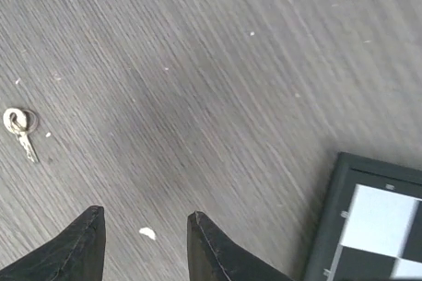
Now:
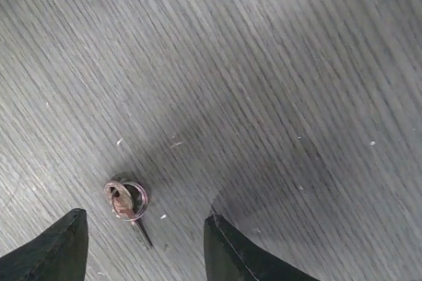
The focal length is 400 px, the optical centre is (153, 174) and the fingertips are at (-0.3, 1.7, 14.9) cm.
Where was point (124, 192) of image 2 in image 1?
[21, 115]
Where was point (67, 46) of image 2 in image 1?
out of view
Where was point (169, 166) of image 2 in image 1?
[52, 95]
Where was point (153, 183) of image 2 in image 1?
[40, 109]
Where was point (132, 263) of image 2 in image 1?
[22, 180]
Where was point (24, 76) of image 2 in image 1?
out of view
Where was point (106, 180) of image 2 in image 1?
[5, 110]
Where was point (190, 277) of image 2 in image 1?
[68, 183]
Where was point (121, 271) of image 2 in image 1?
[12, 190]
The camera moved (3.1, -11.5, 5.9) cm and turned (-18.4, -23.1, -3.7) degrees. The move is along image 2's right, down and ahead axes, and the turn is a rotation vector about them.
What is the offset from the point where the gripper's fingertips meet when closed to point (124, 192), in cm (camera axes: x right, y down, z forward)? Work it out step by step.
Same point in image 1: (21, 115)
Lens distortion: small
Without the rotation = (21, 115) rotated by (18.4, 23.1, 3.7) degrees = (192, -27)
Parallax in y = -27 - 192 = -219 px
Pixels from centre = -27 - 174 = -201 px
Depth = (focal length * move down - pixels from centre * move ahead) / parallax = (400 * (-11.5) - (-201) * 5.9) / (-219) = (-4600 - (-1185.9)) / (-219) = -3414.1 / (-219) = 15.6 cm
Right of the camera = (x - centre x) * depth / focal length = (124 - 153) * 15.6 / 400 = -1.1 cm
Down from the camera = (y - centre y) * depth / focal length = (192 - 174) * 15.6 / 400 = 0.7 cm
Offset = (right, down, depth) - fingertips = (-1.1, 0.7, 15.6) - (-0.3, 1.7, 14.9) = (-0.8, -1.0, 0.7) cm
Would closing now pinch that exact spot? maybe
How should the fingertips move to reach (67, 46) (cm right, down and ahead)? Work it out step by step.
Same point in image 1: out of view, so can't triangulate
Depth by eye: about 14.3 cm
Right of the camera = (x - centre x) * depth / focal length = (67 - 153) * 14.3 / 400 = -3.1 cm
Down from the camera = (y - centre y) * depth / focal length = (46 - 174) * 14.3 / 400 = -4.6 cm
Offset = (right, down, depth) - fingertips = (-3.1, -4.6, 14.3) - (-0.3, 1.7, 14.9) = (-2.8, -6.3, -0.6) cm
Would closing now pinch that exact spot? no
